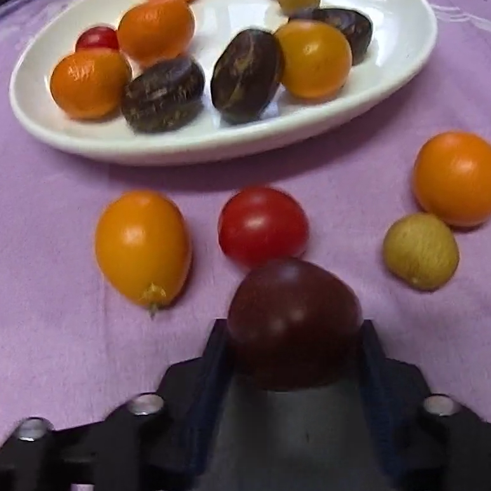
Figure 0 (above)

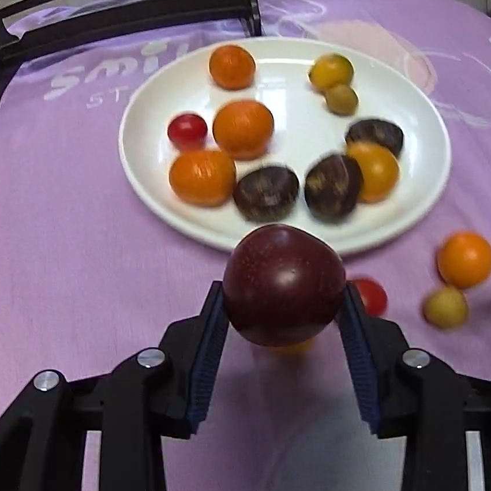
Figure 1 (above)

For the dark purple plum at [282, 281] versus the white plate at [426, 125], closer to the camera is the dark purple plum.
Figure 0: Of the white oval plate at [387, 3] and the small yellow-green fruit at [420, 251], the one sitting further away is the white oval plate.
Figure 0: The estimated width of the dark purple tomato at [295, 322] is 1.5 in.
